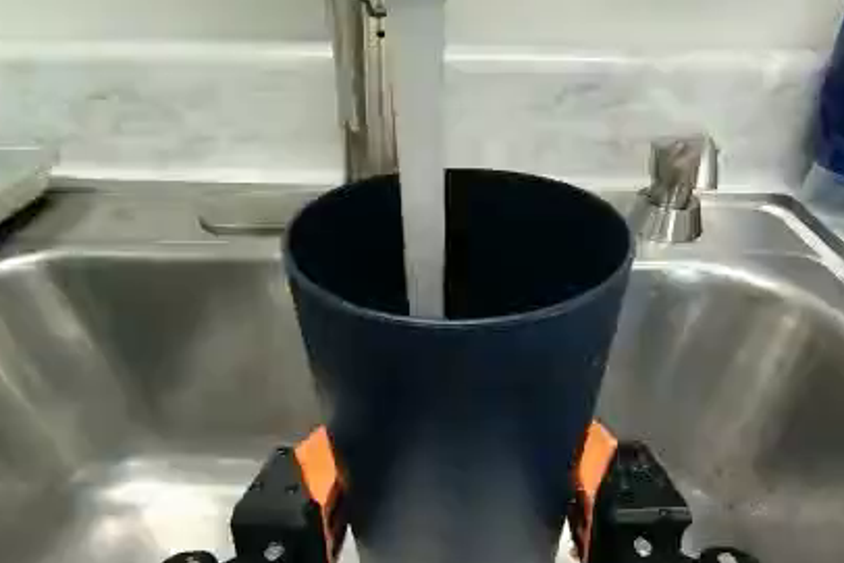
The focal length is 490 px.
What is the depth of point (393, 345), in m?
0.08
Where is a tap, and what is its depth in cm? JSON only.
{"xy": [668, 210], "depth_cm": 32.6}
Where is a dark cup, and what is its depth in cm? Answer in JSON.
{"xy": [460, 414], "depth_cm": 8.6}
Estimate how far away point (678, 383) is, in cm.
34.4
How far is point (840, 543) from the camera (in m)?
0.26
